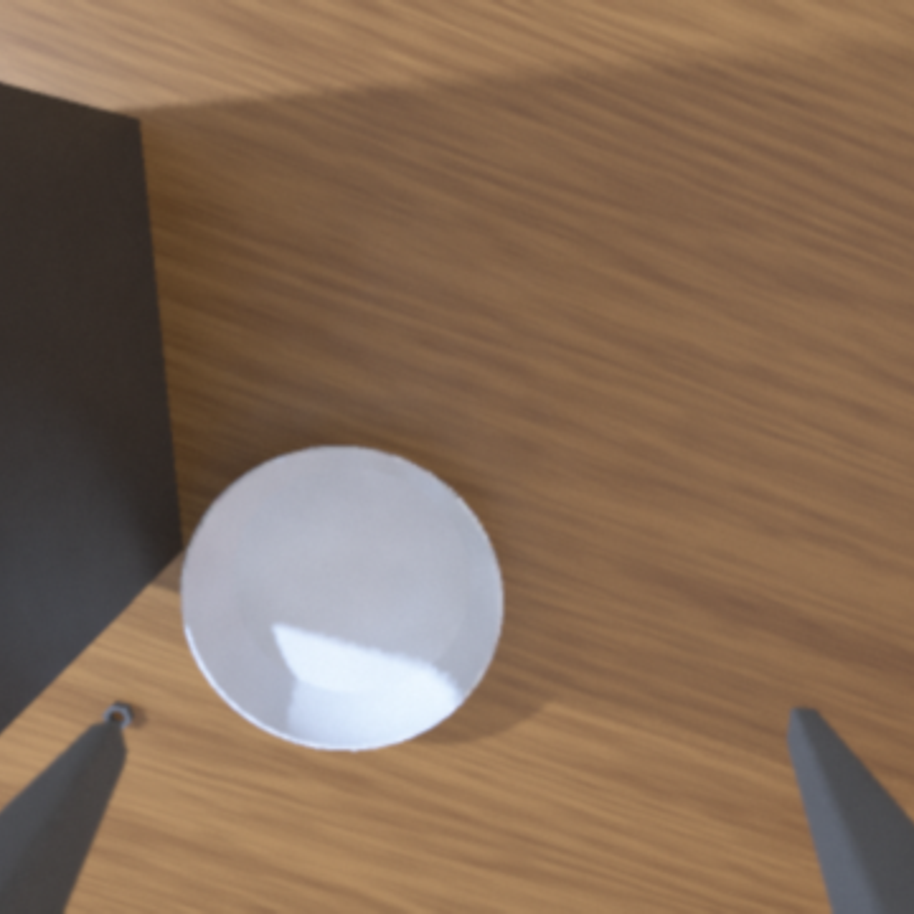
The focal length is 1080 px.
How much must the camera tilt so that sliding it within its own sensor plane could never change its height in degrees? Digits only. 13
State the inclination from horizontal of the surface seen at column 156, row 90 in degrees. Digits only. 0
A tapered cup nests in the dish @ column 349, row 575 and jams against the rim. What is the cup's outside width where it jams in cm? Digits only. 11.3
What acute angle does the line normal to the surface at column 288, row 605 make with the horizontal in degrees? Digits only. 90
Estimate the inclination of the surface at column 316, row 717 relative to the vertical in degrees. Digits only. 29
